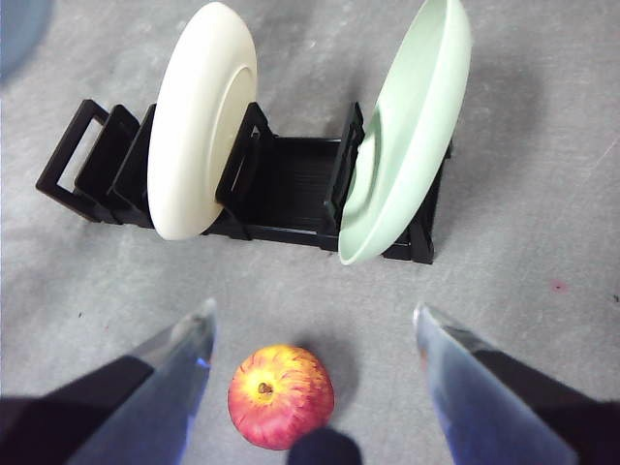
lens-to-cream plate at (199, 120) distance: 29.5 cm
the cream plate at (199, 120) / point (317, 328) distance: 19.3 cm
the apple at (282, 395) depth value: 29.4 cm
point (146, 279) distance from viewpoint: 45.0 cm
range offset point (289, 248) behind point (588, 333): 11.0 cm
distance from camera to point (530, 331): 31.7 cm
